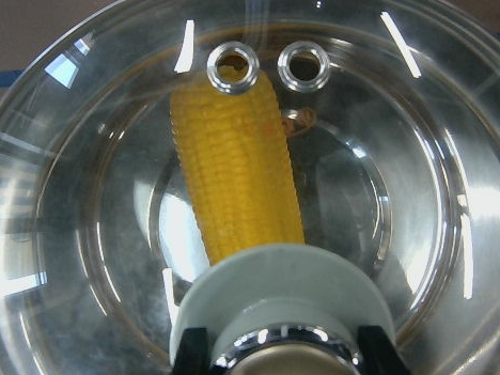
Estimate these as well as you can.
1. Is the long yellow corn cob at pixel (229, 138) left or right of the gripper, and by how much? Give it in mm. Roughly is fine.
19 left
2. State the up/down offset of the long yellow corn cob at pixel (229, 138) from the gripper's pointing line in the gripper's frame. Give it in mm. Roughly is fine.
68 up
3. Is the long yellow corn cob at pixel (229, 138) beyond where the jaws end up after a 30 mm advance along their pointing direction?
Yes
